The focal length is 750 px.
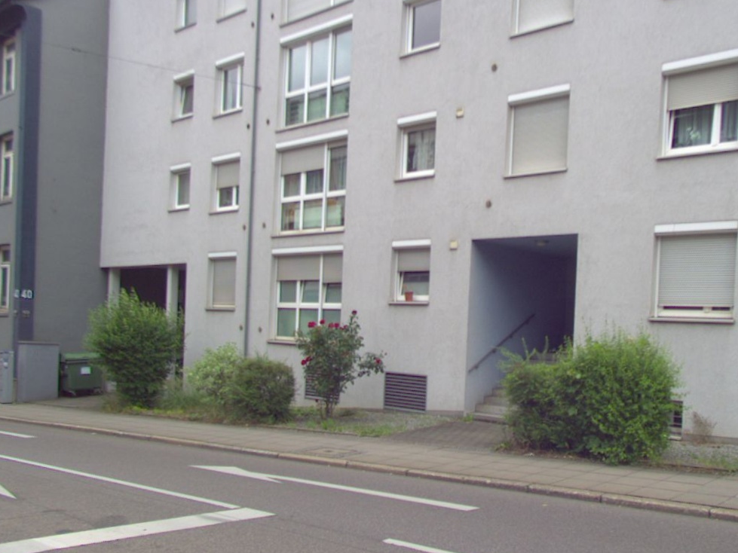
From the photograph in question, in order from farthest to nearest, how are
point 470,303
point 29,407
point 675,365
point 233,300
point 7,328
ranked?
1. point 7,328
2. point 29,407
3. point 233,300
4. point 470,303
5. point 675,365

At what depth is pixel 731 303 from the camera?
11938 millimetres

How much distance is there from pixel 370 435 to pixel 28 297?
16.2 m

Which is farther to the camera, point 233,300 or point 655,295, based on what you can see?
point 233,300

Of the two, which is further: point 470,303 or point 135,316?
point 135,316

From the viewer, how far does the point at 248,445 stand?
1320 cm

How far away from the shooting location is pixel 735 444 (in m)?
11.4

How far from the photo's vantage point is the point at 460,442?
12.8 m

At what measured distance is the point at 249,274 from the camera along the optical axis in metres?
20.9

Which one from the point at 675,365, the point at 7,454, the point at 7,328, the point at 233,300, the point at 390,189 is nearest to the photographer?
the point at 675,365

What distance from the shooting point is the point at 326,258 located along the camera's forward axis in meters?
18.9

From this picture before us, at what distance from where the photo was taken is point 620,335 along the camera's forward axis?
10662 millimetres

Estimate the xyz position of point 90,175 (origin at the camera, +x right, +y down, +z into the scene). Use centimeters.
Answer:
(-959, -336, 2705)

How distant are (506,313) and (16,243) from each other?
17.0 metres

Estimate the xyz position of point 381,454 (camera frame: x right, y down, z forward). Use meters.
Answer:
(0.21, 2.72, 11.67)

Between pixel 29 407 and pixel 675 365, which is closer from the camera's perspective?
pixel 675 365

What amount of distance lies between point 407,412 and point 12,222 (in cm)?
1662

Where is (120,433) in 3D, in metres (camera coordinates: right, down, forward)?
(-5.12, 3.17, 15.72)

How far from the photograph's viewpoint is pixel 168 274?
24161 millimetres

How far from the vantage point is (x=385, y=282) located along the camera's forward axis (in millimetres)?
17211

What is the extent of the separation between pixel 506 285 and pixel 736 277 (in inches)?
217

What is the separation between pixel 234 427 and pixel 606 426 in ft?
28.1

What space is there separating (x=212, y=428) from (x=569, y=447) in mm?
8186
